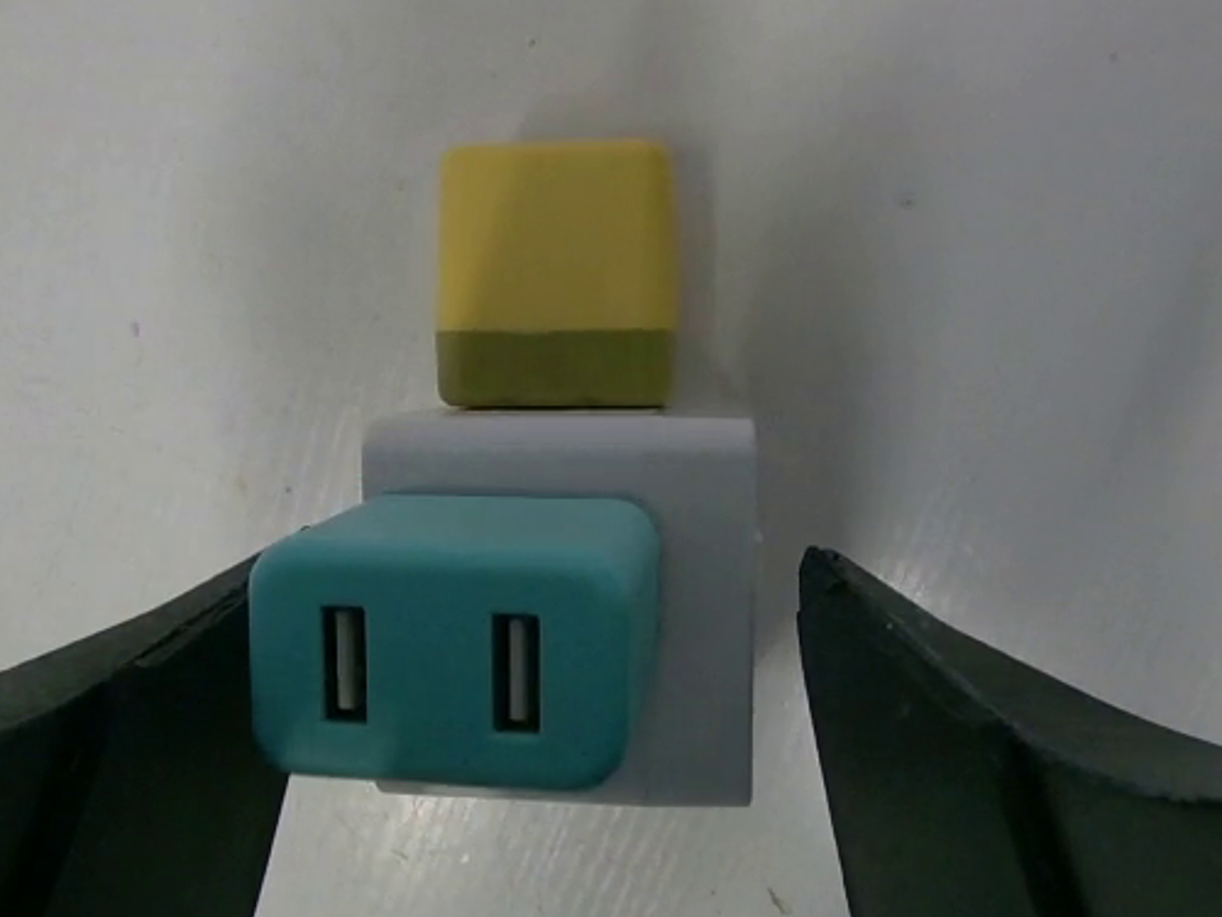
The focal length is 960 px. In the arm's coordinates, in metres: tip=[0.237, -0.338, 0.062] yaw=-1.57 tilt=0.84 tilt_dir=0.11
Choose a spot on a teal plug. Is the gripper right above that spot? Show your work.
Teal plug: at (443, 639)
Where the gripper would land: (562, 565)
Offset right in the picture ≈ -0.003 m
Offset up in the picture ≈ 0.001 m
Picture right, in the arm's axes = (cos(yaw), sin(yaw)) = (cos(-1.57), sin(-1.57)) = (0.001, -1.000)
Picture up, in the arm's axes = (-sin(yaw), cos(yaw)) = (1.000, 0.001)
Move = offset right × picture right + offset up × picture up = -0.003 × (0.001, -1.000) + 0.001 × (1.000, 0.001) = (0.001, 0.003) m
New position = tip + move = (0.237, -0.338) + (0.001, 0.003) = (0.238, -0.335) m
Distance to move = √(0.001² + 0.003²) = 0.003 m
Lined up (within 0.02 m)? 0.003 < 0.02, so yes
